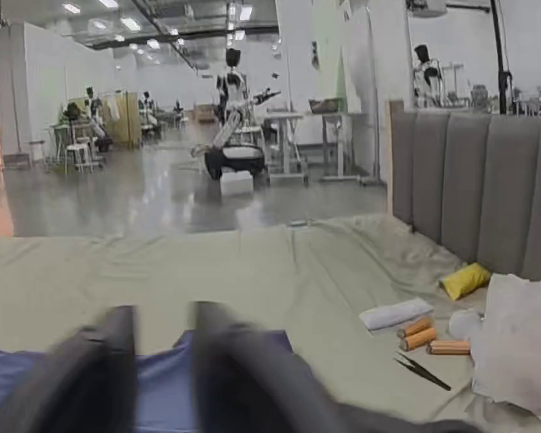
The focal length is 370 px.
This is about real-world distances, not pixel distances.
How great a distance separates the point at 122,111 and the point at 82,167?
5.986ft

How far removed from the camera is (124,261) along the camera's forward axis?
38.37 inches

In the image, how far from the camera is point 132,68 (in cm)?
695.0

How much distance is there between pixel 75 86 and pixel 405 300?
25.503 ft

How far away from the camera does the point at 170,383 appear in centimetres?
52.7

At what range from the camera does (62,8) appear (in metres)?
6.197

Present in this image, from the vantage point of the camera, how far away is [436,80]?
4600mm

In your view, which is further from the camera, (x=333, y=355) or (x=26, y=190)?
(x=26, y=190)

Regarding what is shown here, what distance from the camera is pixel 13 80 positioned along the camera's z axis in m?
5.520

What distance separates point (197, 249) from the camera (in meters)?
1.077

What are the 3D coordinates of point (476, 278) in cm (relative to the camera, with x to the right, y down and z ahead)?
(46.0, 14.9, 74.7)

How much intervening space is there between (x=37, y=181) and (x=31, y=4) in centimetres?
461.8

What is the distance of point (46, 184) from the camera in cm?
446.7

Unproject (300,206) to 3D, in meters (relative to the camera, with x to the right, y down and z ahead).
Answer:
(0.259, -0.079, 3.213)

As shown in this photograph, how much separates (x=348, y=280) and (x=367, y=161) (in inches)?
130.81

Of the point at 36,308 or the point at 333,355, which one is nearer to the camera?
the point at 333,355

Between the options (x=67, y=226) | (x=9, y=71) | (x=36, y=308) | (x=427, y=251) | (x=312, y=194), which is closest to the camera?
(x=36, y=308)

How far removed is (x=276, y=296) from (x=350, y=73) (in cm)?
362.6

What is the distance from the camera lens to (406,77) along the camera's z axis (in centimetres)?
260.2

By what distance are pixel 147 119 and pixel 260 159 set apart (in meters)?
3.790

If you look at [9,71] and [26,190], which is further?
[9,71]

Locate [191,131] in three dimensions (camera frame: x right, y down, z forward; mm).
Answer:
(-1576, -1697, 7129)

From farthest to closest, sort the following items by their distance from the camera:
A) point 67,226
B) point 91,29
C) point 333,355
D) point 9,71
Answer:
point 91,29
point 9,71
point 67,226
point 333,355
